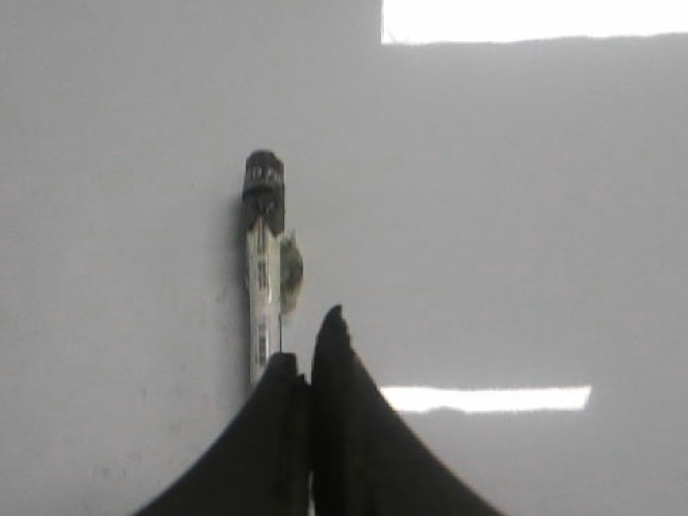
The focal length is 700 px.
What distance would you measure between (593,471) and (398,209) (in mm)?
158

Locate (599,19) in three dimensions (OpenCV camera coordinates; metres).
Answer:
(0.143, -0.134, 0.397)

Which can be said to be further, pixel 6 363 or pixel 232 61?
pixel 232 61

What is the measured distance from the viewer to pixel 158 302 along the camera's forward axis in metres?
0.352

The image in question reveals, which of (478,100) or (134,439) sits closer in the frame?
(134,439)

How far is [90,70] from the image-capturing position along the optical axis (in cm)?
37.8

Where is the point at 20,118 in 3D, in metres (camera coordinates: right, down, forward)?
(-0.174, -0.075, 0.370)

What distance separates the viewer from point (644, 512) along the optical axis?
0.339 metres

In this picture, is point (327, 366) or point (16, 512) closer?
point (327, 366)

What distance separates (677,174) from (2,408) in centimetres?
36.4

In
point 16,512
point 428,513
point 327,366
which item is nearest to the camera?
point 428,513

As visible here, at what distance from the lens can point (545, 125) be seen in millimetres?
382

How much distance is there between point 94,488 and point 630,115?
0.335m

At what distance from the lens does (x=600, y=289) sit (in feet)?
1.192

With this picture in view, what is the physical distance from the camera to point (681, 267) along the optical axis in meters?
0.367

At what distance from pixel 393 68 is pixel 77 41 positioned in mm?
176

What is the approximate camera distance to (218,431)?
0.340 m

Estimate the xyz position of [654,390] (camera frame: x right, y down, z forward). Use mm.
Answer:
(152, 65, 353)

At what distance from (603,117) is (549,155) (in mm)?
38

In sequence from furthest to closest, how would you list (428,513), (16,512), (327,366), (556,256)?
1. (556,256)
2. (16,512)
3. (327,366)
4. (428,513)

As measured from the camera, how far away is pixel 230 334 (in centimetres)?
35.1

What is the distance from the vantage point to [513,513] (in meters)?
0.337
